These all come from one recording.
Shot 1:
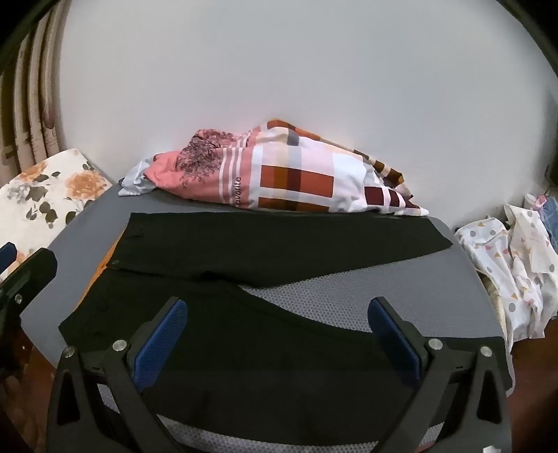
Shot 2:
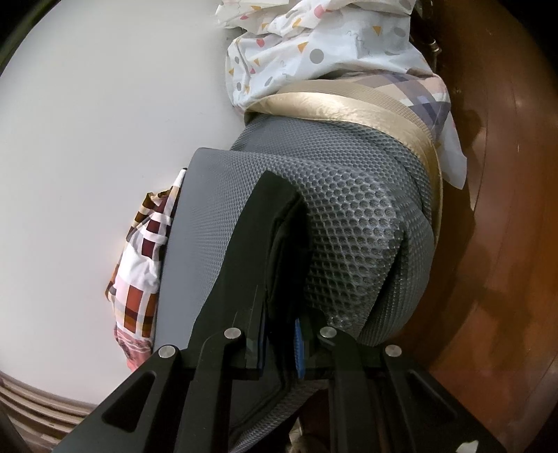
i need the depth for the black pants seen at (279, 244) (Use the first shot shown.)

0.401 m

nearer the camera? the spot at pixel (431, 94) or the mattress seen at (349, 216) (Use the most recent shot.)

The mattress seen at (349, 216)

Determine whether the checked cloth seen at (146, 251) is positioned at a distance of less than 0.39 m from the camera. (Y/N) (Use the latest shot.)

N

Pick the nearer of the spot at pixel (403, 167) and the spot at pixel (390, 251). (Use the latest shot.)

The spot at pixel (390, 251)

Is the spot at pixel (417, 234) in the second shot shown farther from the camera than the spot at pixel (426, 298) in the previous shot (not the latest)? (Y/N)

N

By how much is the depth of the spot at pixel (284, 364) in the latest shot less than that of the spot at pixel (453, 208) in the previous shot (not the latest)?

0.524 m

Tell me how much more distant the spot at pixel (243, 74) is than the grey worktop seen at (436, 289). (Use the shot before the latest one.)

0.116 m

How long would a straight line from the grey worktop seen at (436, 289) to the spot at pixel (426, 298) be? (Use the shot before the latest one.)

0.043 m

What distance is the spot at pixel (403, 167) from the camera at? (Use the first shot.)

0.568 m

